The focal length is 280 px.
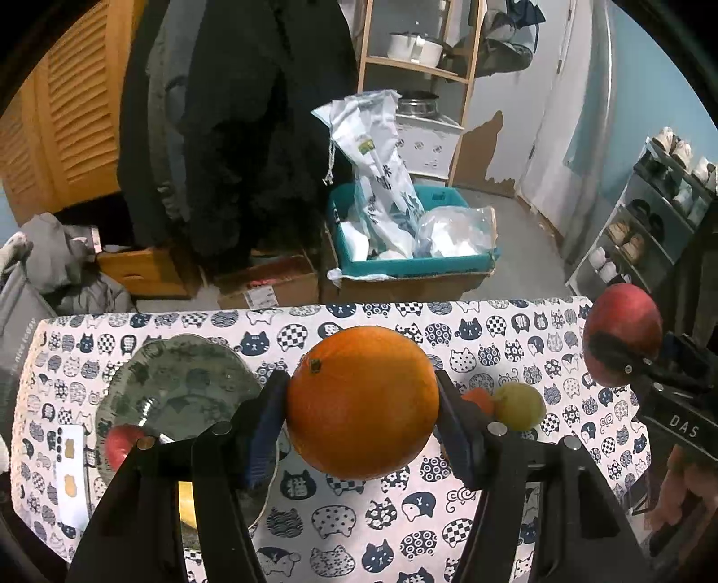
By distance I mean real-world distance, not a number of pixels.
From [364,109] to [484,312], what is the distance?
41.6 centimetres

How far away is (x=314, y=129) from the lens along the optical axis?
432mm

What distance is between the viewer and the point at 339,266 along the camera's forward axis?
1.706ft

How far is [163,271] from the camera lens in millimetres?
667

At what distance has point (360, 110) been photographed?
1.351 feet

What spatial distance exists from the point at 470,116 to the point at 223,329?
5.355 ft

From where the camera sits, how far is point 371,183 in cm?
47.9

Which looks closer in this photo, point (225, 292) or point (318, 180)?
point (318, 180)

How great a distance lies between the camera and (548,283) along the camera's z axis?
3.578ft

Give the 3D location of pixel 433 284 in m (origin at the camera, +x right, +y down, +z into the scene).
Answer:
(0.161, -0.037, 0.564)

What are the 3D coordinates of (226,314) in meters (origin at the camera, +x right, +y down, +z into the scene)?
(-0.177, 0.015, 0.343)

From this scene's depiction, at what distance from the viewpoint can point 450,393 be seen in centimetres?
9.5

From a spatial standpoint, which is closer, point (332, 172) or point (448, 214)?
point (448, 214)

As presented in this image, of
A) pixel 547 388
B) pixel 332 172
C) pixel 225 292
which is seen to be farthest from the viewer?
pixel 225 292

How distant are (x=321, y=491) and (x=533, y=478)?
22.9 cm

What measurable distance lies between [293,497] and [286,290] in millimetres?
537

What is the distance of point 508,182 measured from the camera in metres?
1.567

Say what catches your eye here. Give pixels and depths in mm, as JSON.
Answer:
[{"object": "printed cloth", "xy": [494, 341], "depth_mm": 378}, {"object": "plate", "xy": [180, 390], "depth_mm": 285}, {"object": "orange", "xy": [362, 401], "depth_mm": 85}]
